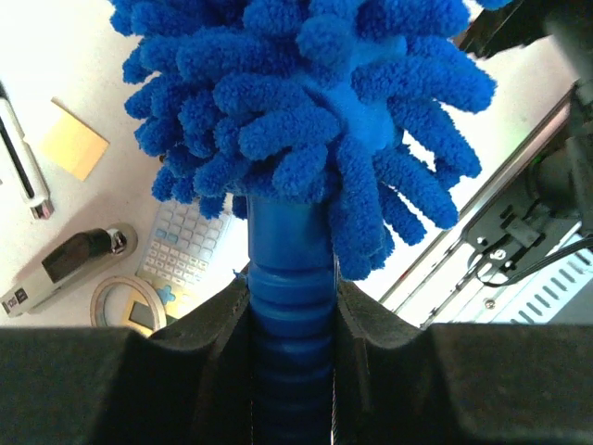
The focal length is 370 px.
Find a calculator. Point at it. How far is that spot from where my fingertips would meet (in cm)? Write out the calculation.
Where the fingertips would meet: pixel (292, 265), depth: about 14.9 cm
Calculator: pixel (183, 240), depth: about 36.8 cm
Forward = object depth - fingertip depth = 36.8 - 14.9 = 21.9 cm
Right of the fingertips: about -11.2 cm
Down from the fingertips: about 0.1 cm
Distance = sqrt(forward^2 + right^2 + down^2) = sqrt(21.9^2 + (-11.2)^2 + 0.1^2) = 24.6 cm
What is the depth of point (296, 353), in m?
0.10
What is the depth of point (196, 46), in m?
0.08
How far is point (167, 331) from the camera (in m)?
0.08
